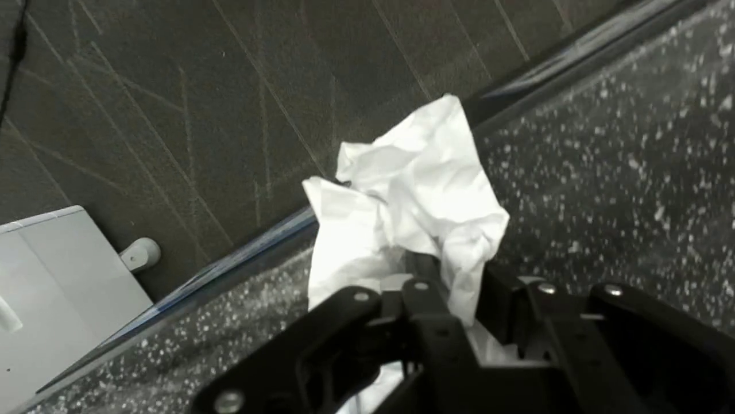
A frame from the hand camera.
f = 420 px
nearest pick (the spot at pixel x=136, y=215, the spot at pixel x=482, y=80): the spot at pixel x=482, y=80
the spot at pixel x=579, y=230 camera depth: 15.7 centimeters
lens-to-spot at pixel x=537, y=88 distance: 16.0 centimeters
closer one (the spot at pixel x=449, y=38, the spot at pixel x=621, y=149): the spot at pixel x=621, y=149
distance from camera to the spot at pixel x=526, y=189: 15.5 centimeters
